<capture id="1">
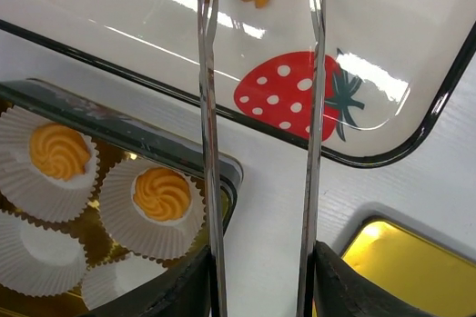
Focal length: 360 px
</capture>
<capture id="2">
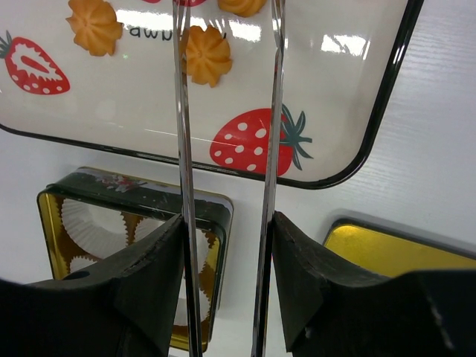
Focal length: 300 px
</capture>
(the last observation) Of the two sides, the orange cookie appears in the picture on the left.
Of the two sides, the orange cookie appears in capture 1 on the left.
